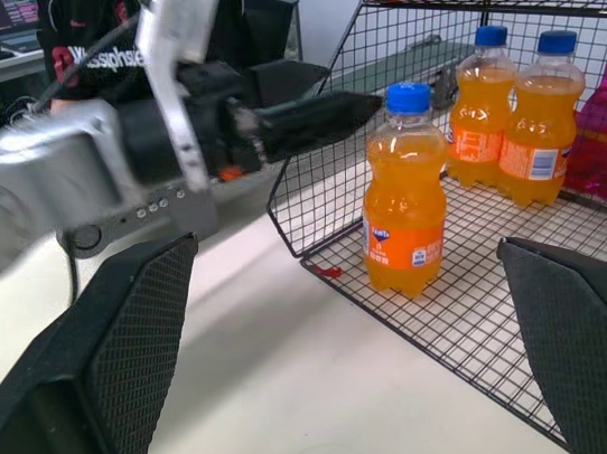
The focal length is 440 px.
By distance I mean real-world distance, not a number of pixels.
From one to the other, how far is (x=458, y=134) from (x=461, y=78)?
55 mm

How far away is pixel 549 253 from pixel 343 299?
0.920 feet

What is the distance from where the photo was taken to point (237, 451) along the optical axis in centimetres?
26.2

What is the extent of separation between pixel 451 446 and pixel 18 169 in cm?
26.6

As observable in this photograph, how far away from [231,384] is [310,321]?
7.6 centimetres

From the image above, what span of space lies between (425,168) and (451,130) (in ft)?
0.63

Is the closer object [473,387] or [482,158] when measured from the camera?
[473,387]

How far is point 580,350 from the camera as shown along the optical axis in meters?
0.07

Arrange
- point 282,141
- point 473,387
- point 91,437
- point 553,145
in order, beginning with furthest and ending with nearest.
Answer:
point 553,145 → point 473,387 → point 282,141 → point 91,437

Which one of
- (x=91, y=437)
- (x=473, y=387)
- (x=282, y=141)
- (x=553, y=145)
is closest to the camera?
(x=91, y=437)

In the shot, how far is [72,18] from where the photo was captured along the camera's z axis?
0.92 m

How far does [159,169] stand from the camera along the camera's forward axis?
0.23 m

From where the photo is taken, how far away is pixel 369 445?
0.26 m

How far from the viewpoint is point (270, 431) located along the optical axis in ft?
0.89

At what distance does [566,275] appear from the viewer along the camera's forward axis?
7.6cm

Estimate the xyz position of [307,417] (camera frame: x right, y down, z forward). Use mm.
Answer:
(3, 119, 276)

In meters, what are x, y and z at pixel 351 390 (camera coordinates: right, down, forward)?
(0.031, 0.107, 0.289)

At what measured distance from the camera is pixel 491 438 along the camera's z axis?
0.832ft

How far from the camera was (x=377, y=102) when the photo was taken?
10.50 inches

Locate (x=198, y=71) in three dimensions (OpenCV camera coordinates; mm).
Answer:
(-54, -81, 229)

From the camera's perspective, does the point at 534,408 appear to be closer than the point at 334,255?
Yes

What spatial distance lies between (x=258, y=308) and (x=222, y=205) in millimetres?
173

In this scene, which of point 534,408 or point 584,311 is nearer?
point 584,311
